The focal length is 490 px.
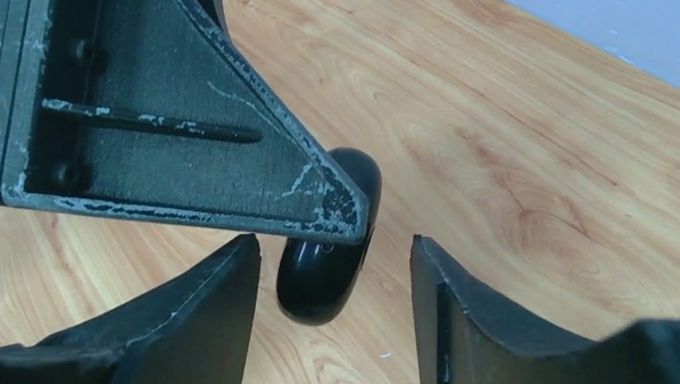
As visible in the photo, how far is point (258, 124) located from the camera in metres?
0.12

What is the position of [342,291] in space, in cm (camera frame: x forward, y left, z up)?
(12.9, -0.1, -2.6)

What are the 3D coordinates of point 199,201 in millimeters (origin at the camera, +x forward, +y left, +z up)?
(123, 35, -2)

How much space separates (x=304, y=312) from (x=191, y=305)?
0.148 feet

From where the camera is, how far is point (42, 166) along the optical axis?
0.369ft

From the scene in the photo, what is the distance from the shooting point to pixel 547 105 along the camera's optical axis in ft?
1.26

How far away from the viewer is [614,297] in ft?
1.01

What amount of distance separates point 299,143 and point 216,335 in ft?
0.16

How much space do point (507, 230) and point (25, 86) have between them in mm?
309

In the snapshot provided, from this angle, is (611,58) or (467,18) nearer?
(611,58)

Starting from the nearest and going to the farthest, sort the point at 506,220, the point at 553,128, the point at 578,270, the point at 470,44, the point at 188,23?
the point at 188,23, the point at 578,270, the point at 506,220, the point at 553,128, the point at 470,44

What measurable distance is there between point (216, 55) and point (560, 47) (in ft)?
1.20

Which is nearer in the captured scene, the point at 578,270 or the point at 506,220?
the point at 578,270

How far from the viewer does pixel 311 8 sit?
513mm

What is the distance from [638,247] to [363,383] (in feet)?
0.67

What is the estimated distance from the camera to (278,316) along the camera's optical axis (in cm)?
36.5

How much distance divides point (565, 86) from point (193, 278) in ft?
1.20

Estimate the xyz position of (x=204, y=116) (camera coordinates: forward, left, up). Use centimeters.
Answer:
(12.3, 3.4, 1.9)

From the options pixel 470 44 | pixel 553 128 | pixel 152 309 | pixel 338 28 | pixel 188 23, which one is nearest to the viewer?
pixel 152 309

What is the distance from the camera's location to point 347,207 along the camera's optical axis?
4.85 inches

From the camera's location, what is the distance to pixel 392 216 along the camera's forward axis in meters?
0.38

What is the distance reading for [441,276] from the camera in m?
0.10

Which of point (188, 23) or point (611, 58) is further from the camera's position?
point (611, 58)
